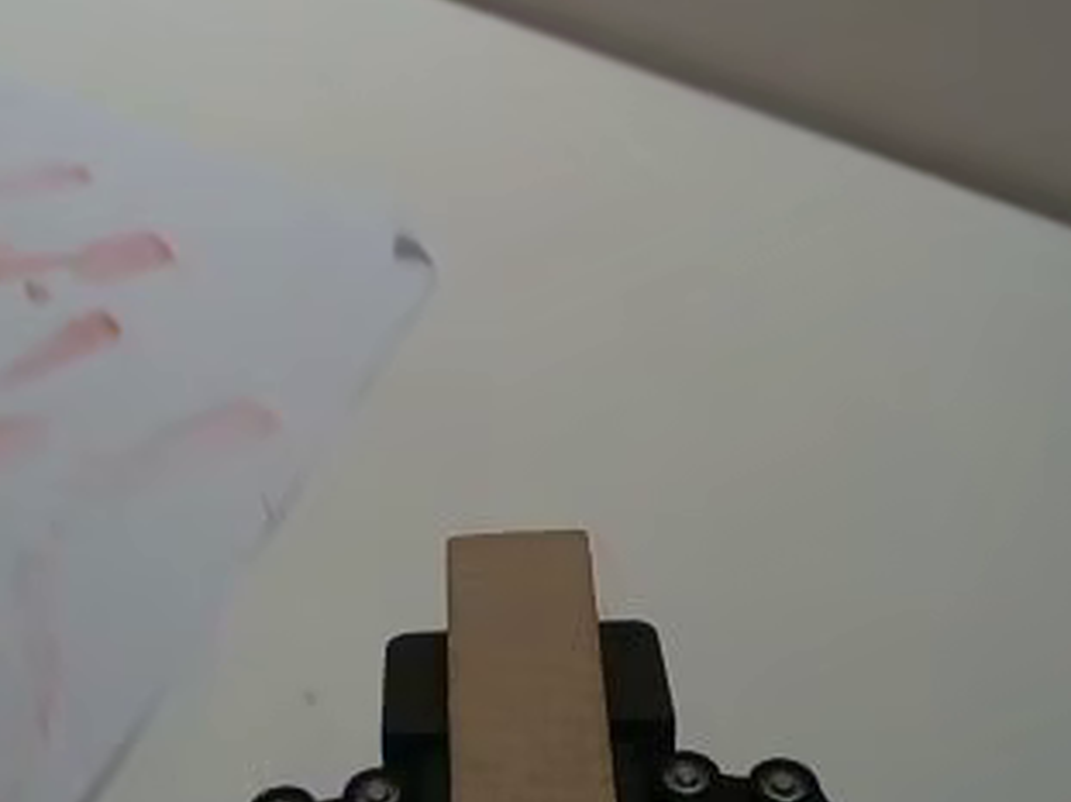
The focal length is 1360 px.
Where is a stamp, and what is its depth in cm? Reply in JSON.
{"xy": [532, 721], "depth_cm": 14.6}
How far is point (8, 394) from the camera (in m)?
0.28
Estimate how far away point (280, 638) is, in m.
0.25
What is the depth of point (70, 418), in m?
0.28
